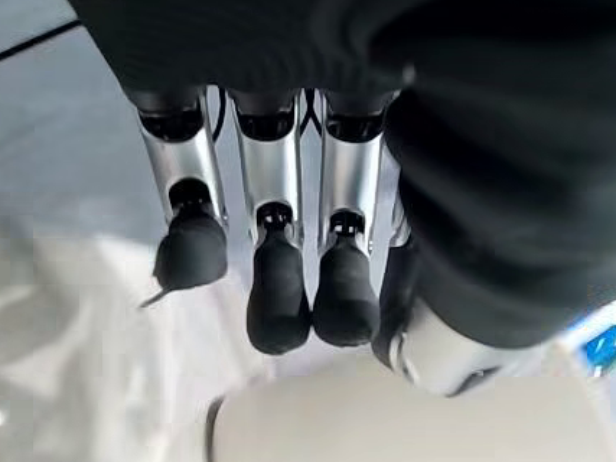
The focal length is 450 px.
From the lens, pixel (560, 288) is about 2.8 in away.
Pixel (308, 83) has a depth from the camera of 3.2 in.
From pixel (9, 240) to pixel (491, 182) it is 5.0 in.
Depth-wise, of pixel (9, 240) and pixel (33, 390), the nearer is pixel (33, 390).
